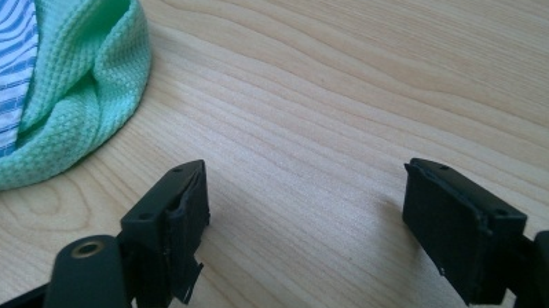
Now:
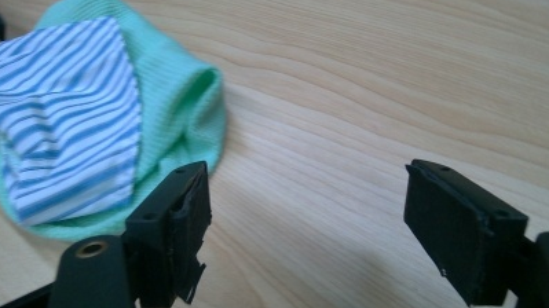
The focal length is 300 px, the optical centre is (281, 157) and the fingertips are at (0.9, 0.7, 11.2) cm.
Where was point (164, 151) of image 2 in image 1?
[61, 91]
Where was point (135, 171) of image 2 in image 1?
[22, 113]
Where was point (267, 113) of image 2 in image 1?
[201, 60]
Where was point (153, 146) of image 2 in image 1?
[46, 83]
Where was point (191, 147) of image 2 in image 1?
[102, 92]
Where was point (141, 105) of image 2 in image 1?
[38, 36]
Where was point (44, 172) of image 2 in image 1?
out of view
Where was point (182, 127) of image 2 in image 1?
[86, 62]
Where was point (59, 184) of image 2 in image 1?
out of view
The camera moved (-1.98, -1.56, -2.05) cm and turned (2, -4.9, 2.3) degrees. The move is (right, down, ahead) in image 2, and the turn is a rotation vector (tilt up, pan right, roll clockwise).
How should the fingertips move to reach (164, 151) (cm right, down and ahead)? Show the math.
In image 1: (61, 91)
Lens distortion: small
Without the rotation = (61, 91) rotated by (-2, 4.9, -2.3) degrees = (97, 113)
Shift in x = 97 − 164 = -67 px
Pixels from centre = 97 − 281 = -184 px
Depth = (focal length × move right − pixels from centre × move ahead) / shift = (300 × (-1.98) − (-184) × (-2.05)) / (-67) = (-594 − 377.2) / (-67) = -971.2 / (-67) = 14.5 cm
Right of the camera = (x − centre x) × depth / focal length = (164 − 281) × 14.5 / 300 = -5.7 cm
Down from the camera = (y − centre y) × depth / focal length = (151 − 157) × 14.5 / 300 = -0.3 cm
From the fingertips = (right, down, depth) − fingertips = (-5.7, -0.3, 14.5) − (0.9, 0.7, 11.2) = (-6.6, -1.0, 3.3) cm
Between the fingers? no
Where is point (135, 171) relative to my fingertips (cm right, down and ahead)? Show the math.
In image 1: (22, 113)
Lens distortion: small
Without the rotation = (22, 113) rotated by (-2, 4.9, -2.3) degrees = (63, 135)
Shift in x = 63 − 135 = -72 px
Pixels from centre = 63 − 281 = -218 px
Depth = (focal length × move right − pixels from centre × move ahead) / shift = (300 × (-1.98) − (-218) × (-2.05)) / (-72) = (-594 − 446.9) / (-72) = -1040.9 / (-72) = 14.5 cm
Right of the camera = (x − centre x) × depth / focal length = (135 − 281) × 14.5 / 300 = -7.1 cm
Down from the camera = (y − centre y) × depth / focal length = (171 − 157) × 14.5 / 300 = 0.7 cm
From the fingertips = (right, down, depth) − fingertips = (-7.1, 0.7, 14.5) − (0.9, 0.7, 11.2) = (-8.0, 0.0, 3.3) cm
Between the fingers? no
